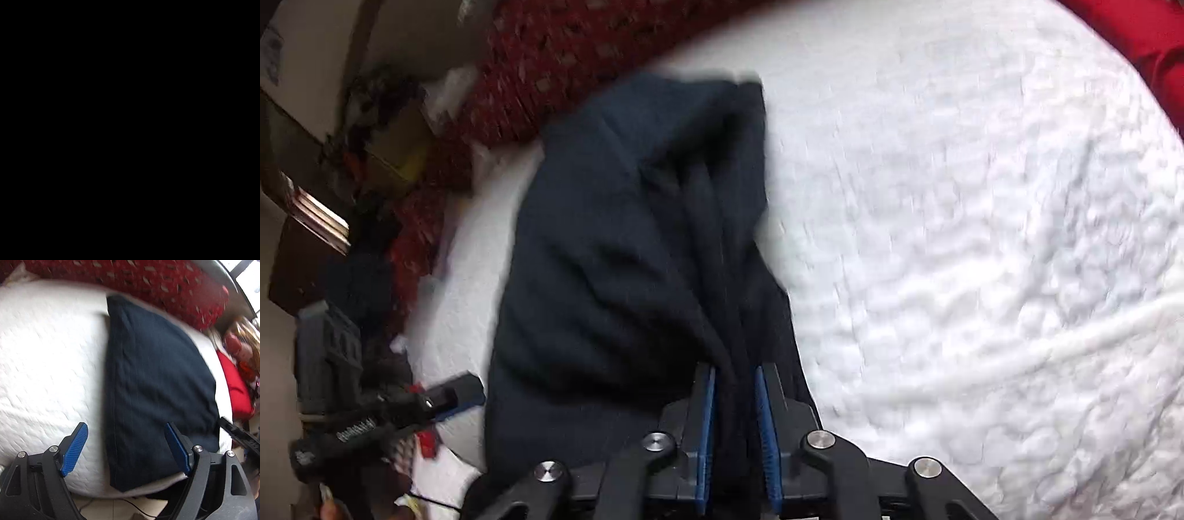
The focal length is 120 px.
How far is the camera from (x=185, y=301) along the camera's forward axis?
1.386 ft

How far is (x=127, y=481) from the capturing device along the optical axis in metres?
0.12

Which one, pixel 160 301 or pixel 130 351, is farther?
pixel 160 301

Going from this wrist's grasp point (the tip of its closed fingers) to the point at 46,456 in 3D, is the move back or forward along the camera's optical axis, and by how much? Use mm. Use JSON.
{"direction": "back", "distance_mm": 72}

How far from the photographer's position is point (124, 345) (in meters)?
0.18

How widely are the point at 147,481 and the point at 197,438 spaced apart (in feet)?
0.33

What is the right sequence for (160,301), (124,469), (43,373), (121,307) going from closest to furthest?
1. (124,469)
2. (43,373)
3. (121,307)
4. (160,301)

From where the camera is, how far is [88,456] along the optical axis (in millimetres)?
145

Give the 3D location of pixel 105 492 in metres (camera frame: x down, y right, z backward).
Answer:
(0.163, -0.039, -0.142)

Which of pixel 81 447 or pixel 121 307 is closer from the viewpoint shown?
pixel 81 447

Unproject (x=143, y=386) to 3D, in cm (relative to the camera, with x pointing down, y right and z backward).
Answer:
(-0.5, 1.8, -16.3)

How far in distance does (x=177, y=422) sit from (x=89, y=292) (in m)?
0.42

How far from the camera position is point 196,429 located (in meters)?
0.17

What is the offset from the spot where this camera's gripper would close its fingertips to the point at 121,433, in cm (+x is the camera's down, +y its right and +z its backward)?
(1.3, -0.7, -0.6)

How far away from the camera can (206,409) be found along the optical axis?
0.18 m

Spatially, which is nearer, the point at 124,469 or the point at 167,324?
the point at 124,469

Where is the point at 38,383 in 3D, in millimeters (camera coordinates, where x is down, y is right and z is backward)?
(-11, -143, -155)

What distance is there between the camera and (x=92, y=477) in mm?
139

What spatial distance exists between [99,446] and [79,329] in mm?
218

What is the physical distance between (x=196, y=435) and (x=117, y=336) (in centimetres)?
20.7

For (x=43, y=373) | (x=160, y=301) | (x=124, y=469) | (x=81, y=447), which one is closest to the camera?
(x=81, y=447)

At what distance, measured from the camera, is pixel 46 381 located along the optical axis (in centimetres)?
16.1

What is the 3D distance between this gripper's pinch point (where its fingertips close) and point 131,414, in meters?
0.02

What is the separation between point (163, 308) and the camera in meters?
0.48

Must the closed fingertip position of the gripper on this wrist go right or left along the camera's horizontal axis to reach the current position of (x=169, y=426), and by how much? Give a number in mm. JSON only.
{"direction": "right", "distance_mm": 38}

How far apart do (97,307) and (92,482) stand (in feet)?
1.21

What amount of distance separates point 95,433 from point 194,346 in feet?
0.81
